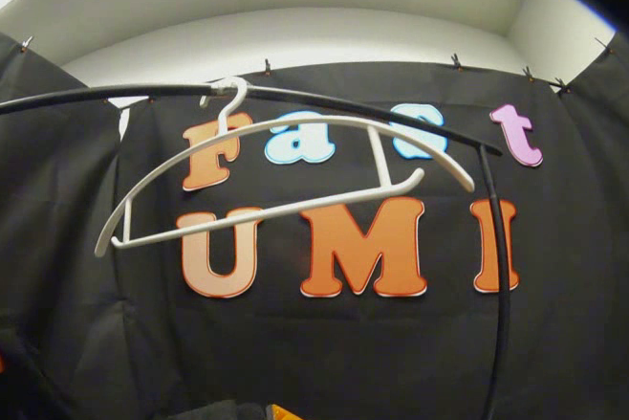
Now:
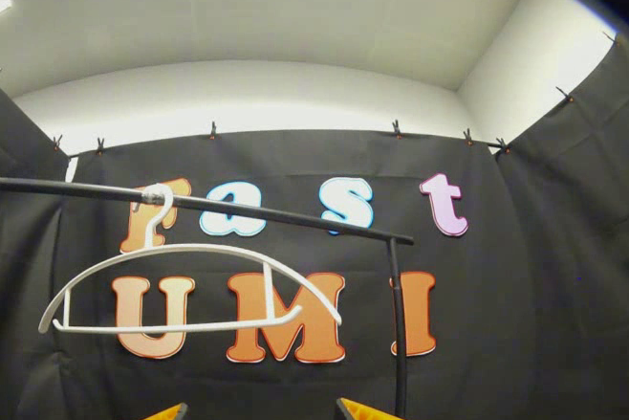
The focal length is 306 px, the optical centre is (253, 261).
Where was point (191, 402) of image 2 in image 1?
[264, 344]
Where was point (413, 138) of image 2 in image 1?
[475, 71]
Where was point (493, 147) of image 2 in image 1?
[554, 86]
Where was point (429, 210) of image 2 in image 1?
[503, 138]
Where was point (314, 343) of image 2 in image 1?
[395, 275]
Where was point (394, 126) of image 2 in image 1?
[453, 60]
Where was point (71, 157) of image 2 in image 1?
[122, 109]
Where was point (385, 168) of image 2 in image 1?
[453, 97]
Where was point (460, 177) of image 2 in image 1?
[528, 110]
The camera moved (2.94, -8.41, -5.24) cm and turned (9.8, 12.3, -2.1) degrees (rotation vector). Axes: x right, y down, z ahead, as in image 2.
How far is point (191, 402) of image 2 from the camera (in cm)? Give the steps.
Same point in image 1: (264, 344)
Lens distortion: too large to triangulate
Depth ≈ 84.1 cm
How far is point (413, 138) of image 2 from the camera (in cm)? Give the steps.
Same point in image 1: (475, 71)
Lens distortion: too large to triangulate
Depth ≈ 112.2 cm
